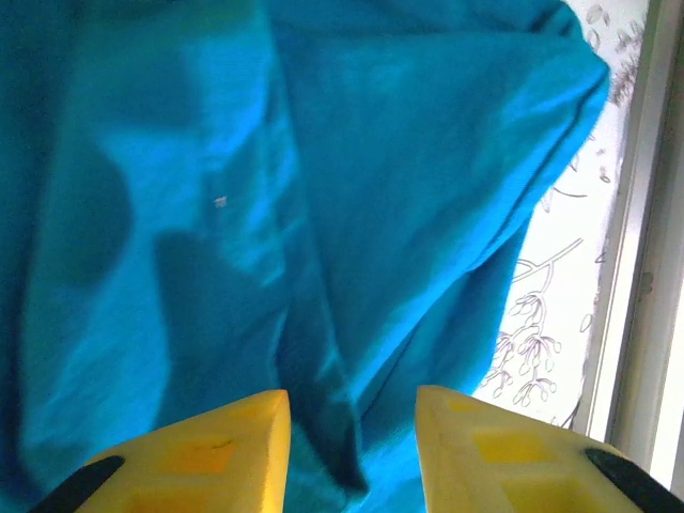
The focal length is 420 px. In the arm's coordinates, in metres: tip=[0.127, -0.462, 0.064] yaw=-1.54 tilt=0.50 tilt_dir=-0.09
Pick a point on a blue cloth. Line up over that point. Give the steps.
Blue cloth: pixel (260, 197)
Where the gripper would land: (347, 383)
Offset right in the image ≈ -0.024 m
Offset up in the image ≈ 0.053 m
Image right, in the arm's axes = (cos(yaw), sin(yaw)) = (cos(-1.54), sin(-1.54)) = (0.031, -1.000)
Image up, in the arm's axes = (-sin(yaw), cos(yaw)) = (1.000, 0.031)
Move = offset right × image right + offset up × image up = -0.024 × (0.031, -1.000) + 0.053 × (1.000, 0.031) = (0.052, 0.026) m
Goal = tip + move = (0.127, -0.462) + (0.052, 0.026) = (0.179, -0.436) m
Length of the move = √(0.052² + 0.026²) = 0.058 m
Lined up before moving (within 0.02 m)? 0.058 ≥ 0.02, so no
